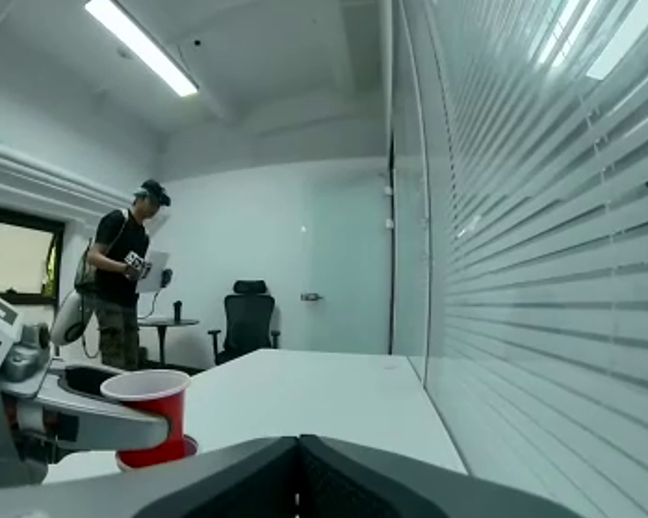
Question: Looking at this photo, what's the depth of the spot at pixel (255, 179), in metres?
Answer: 3.297 metres

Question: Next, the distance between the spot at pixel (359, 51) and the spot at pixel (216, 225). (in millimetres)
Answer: 2553 millimetres

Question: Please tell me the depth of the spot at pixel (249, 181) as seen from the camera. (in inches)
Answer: 130.3 inches

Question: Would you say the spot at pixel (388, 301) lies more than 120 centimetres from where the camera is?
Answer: Yep

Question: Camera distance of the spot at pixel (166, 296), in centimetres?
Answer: 329.7 centimetres

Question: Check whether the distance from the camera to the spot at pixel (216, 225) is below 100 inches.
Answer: Nope

